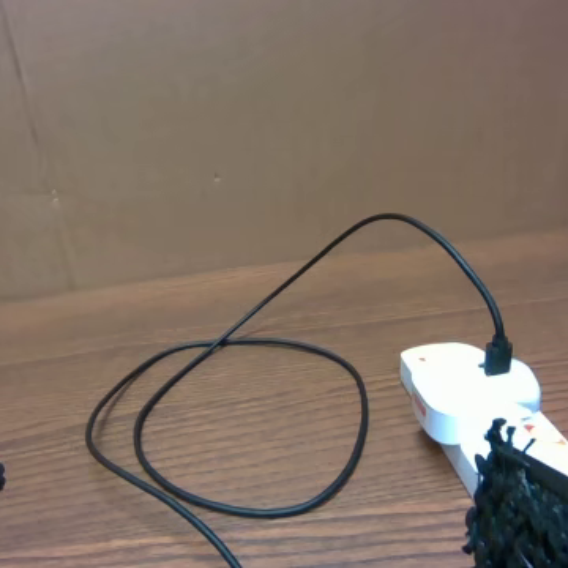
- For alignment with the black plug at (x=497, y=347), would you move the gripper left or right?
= right
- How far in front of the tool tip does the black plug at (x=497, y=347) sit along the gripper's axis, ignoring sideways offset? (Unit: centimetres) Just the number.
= 18.4
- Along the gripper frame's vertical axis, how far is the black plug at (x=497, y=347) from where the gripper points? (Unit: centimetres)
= down: 8.8
